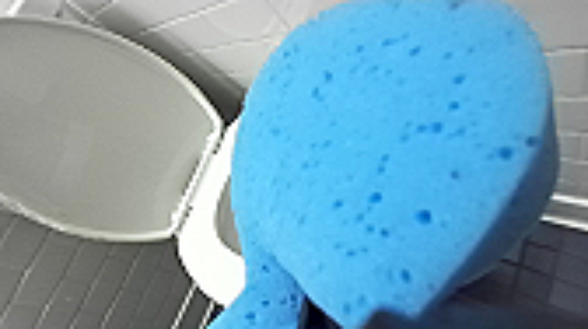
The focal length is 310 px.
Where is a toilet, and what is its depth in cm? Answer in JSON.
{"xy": [117, 141], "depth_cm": 59.1}
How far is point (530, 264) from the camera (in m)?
0.606
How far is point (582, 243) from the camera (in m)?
0.574
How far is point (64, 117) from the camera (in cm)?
54.1
